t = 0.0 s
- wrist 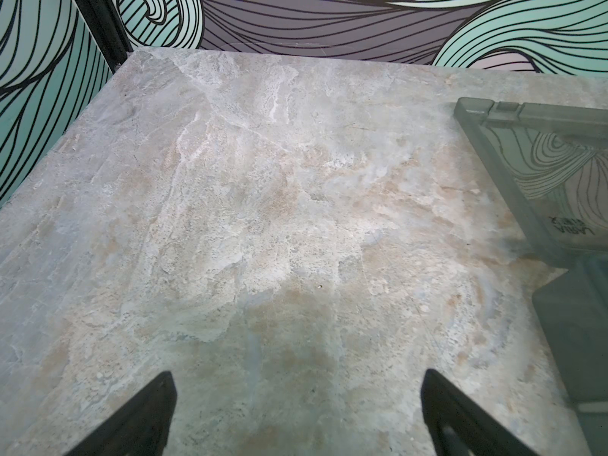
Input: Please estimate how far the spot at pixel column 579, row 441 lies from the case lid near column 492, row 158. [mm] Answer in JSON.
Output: {"result_mm": 195}
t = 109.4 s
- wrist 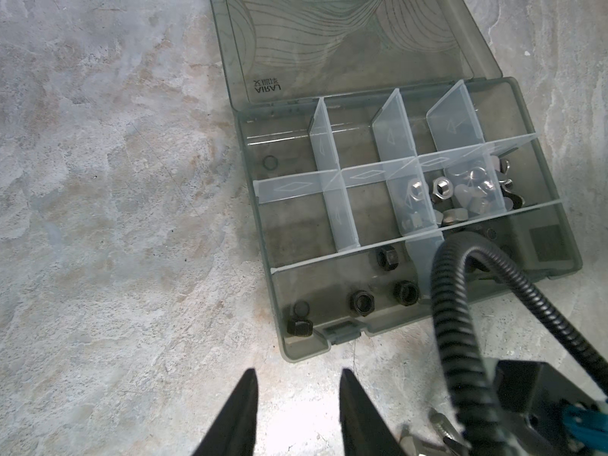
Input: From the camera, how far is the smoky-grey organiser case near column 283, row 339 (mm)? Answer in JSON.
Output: {"result_mm": 192}
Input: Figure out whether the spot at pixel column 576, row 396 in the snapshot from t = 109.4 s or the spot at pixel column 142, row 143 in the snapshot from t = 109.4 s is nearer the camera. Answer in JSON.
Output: {"result": "spot at pixel column 576, row 396 in the snapshot from t = 109.4 s"}
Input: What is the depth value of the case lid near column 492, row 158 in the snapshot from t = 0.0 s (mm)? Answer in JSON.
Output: {"result_mm": 238}
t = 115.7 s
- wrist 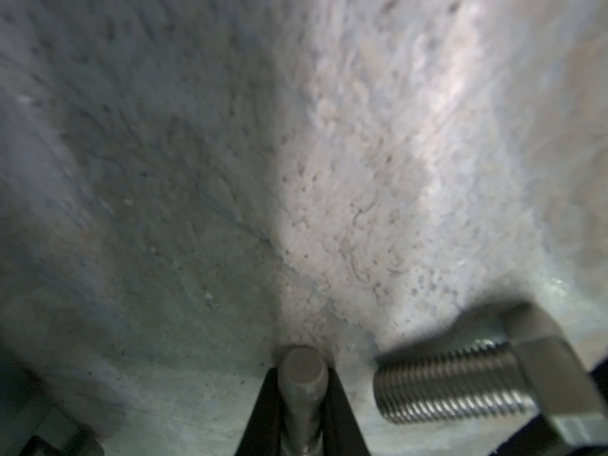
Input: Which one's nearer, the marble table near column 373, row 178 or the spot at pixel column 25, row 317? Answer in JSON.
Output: {"result": "marble table near column 373, row 178"}
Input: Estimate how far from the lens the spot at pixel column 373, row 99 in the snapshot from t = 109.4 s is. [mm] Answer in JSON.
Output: {"result_mm": 247}
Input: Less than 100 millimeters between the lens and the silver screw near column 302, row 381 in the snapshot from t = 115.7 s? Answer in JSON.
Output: {"result": true}
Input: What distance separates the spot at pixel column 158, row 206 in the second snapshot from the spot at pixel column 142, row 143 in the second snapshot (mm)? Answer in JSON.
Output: {"result_mm": 63}
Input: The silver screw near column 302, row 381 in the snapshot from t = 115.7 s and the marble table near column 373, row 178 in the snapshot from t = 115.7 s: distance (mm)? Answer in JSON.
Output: {"result_mm": 60}
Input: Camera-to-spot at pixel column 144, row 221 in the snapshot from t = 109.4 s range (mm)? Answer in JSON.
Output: {"result_mm": 235}
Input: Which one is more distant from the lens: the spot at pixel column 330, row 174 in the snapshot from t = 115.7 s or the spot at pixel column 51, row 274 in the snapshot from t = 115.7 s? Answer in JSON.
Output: {"result": "spot at pixel column 51, row 274 in the snapshot from t = 115.7 s"}
